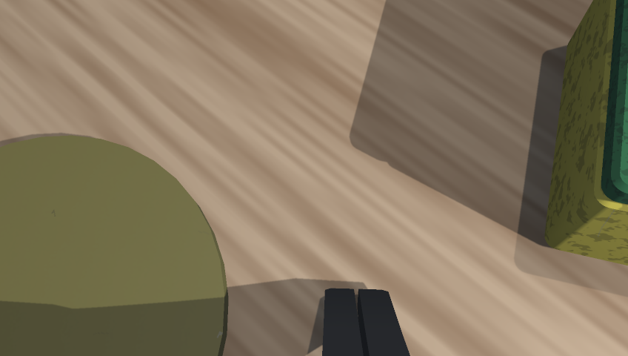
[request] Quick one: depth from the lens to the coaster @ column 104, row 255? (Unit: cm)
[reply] approximately 12.6 centimetres
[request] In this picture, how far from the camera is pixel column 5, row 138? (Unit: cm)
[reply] approximately 14.5 centimetres
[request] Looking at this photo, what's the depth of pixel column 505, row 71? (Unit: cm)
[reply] approximately 14.0 centimetres
